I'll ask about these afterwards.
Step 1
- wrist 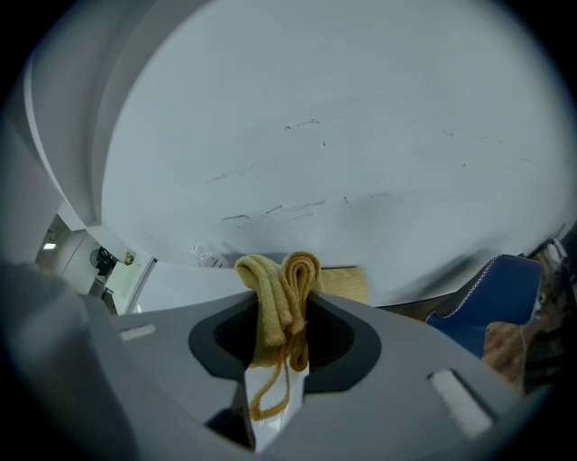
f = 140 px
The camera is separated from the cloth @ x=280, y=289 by 9 centimetres.
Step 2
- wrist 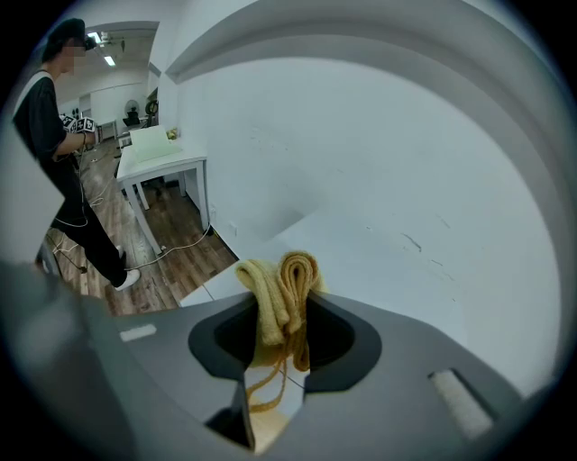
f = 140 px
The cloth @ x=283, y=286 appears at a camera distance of 9 centimetres.
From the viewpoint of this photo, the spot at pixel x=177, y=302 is 81 centimetres away.
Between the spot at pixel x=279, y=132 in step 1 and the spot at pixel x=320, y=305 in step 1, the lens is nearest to the spot at pixel x=320, y=305 in step 1.
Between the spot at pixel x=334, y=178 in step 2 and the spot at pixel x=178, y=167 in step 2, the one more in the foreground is the spot at pixel x=334, y=178 in step 2.
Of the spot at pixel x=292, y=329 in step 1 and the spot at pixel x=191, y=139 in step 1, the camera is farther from the spot at pixel x=191, y=139 in step 1.
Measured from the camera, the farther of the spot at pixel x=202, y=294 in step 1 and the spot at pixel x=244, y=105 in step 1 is the spot at pixel x=202, y=294 in step 1.
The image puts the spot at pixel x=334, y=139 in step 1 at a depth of 15 centimetres.
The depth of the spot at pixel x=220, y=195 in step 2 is 90 centimetres.
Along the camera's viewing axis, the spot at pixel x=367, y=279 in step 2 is 17 centimetres out.
